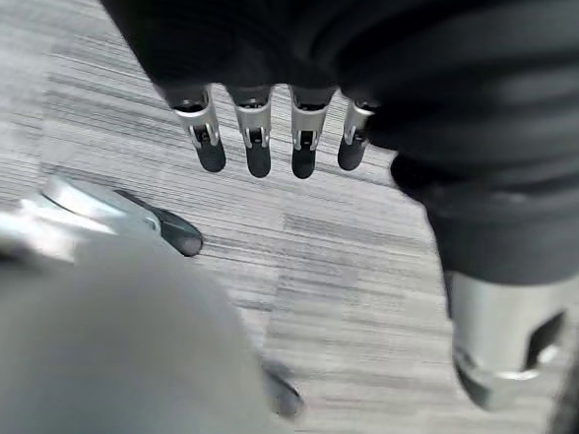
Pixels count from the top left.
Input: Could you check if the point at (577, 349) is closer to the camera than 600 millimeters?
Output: No.
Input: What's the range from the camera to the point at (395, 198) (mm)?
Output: 661 millimeters.
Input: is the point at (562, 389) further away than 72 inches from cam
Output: No.
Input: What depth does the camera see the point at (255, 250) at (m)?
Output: 0.629 meters.
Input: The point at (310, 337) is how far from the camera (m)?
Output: 0.668 meters.
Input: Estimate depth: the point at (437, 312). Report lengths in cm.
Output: 70.9 centimeters.
